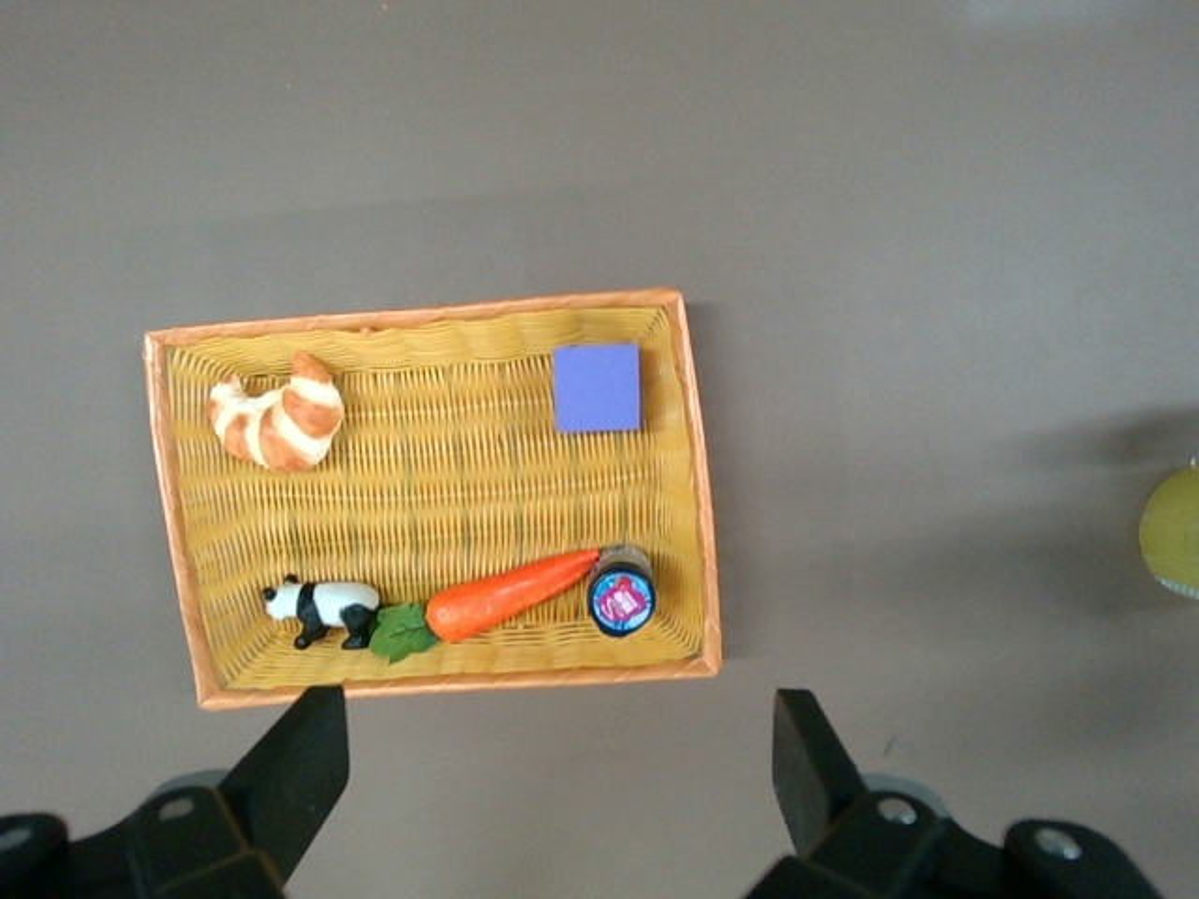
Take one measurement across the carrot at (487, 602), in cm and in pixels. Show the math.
Real size ≈ 13.1 cm
Edges: (427, 623), (591, 568)
Size in the image = √((591 − 427)² + (623 − 568)²) = 173 px
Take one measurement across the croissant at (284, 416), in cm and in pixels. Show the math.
Real size ≈ 9.4 cm
Edges: (220, 438), (339, 398)
Size in the image = √((339 − 220)² + (438 − 398)²) = 126 px
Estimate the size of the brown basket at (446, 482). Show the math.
Real size ≈ 39.3 cm
Edges: (167, 523), (707, 480)
Size in the image = √((707 − 167)² + (523 − 480)²) = 542 px
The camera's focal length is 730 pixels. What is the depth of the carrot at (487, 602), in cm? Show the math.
Depth = focal length × real size / size in the image = 730 × 13.1 / 173 = 55.3 cm
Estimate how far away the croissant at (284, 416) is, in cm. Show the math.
Depth = focal length × real size / size in the image = 730 × 9.4 / 126 = 54.5 cm
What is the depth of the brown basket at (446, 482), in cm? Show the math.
Depth = focal length × real size / size in the image = 730 × 39.3 / 542 = 52.9 cm
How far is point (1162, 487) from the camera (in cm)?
57.7
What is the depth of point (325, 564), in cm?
58.7
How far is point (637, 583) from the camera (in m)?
0.499
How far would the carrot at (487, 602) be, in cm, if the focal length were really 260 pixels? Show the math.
Depth = focal length × real size / size in the image = 260 × 13.1 / 173 = 19.7 cm
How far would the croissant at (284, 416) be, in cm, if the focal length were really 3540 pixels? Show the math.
Depth = focal length × real size / size in the image = 3540 × 9.4 / 126 = 264.1 cm
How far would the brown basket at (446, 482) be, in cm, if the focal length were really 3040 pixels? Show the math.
Depth = focal length × real size / size in the image = 3040 × 39.3 / 542 = 220.4 cm
